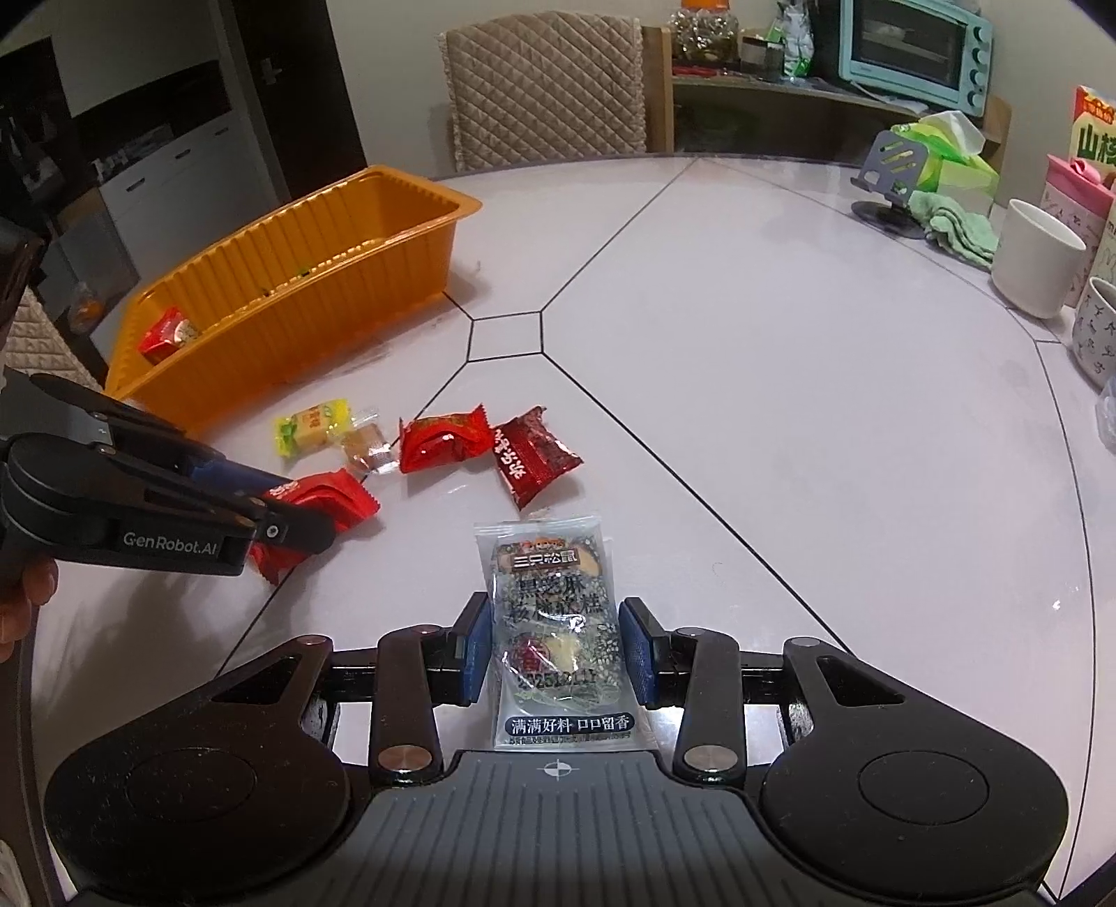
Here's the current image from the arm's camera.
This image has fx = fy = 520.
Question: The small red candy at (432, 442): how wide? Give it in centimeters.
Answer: ~2.3 cm

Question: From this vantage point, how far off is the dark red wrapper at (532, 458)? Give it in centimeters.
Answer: ~22.9 cm

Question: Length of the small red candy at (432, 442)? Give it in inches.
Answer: ~1.7 in

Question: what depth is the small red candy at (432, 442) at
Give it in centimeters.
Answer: ~23.8 cm

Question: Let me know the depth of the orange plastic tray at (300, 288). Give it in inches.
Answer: ~10.3 in

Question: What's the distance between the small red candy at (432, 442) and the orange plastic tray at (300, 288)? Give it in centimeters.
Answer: ~13.3 cm

